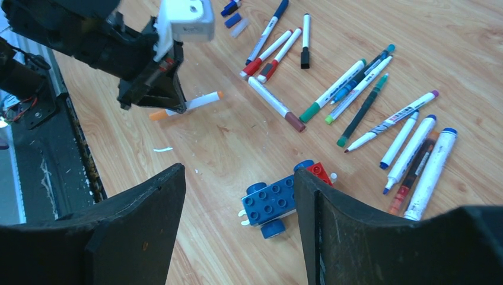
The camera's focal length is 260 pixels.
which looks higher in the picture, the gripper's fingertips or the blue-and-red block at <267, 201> the gripper's fingertips
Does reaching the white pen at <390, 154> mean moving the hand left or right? right
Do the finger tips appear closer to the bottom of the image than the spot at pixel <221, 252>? no
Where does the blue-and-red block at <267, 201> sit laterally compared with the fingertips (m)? right: 0.026m
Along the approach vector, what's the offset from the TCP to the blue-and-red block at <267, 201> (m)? 0.042m
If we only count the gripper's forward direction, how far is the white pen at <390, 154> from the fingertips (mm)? 95mm
